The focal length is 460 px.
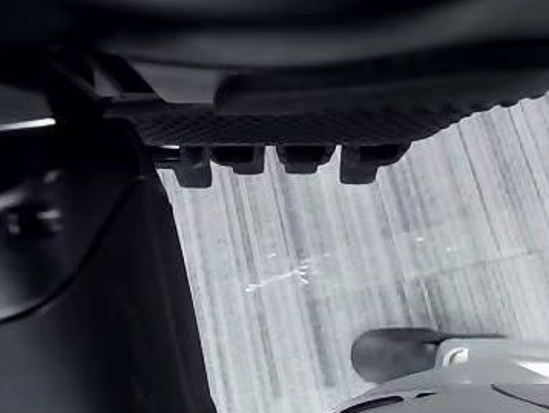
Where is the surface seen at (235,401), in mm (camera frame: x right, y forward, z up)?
(-51, 589, -260)

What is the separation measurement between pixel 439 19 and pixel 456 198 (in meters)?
0.593

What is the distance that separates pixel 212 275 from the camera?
0.645m

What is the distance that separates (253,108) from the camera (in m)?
0.067

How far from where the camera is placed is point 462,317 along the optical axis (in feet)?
1.874

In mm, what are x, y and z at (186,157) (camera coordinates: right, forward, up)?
(-20, 106, 11)

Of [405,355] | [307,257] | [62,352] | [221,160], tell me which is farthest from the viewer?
[307,257]

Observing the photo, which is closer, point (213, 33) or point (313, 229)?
point (213, 33)

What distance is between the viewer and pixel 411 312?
583 mm

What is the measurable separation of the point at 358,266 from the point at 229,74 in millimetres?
570

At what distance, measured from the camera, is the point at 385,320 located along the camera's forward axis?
23.06 inches

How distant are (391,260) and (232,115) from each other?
1.837ft

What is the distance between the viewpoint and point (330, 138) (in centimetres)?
8.3

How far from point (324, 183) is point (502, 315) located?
270 mm

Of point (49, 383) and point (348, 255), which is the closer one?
point (49, 383)

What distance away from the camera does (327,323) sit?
1.957 ft

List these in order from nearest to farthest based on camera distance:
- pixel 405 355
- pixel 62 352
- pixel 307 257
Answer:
1. pixel 62 352
2. pixel 405 355
3. pixel 307 257

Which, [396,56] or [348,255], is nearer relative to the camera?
[396,56]

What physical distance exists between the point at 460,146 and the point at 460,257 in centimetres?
14.1

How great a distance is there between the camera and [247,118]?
0.074 m

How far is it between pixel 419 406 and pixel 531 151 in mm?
602

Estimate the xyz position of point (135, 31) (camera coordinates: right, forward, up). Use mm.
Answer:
(-15, 51, 18)

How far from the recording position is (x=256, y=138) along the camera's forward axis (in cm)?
8.2
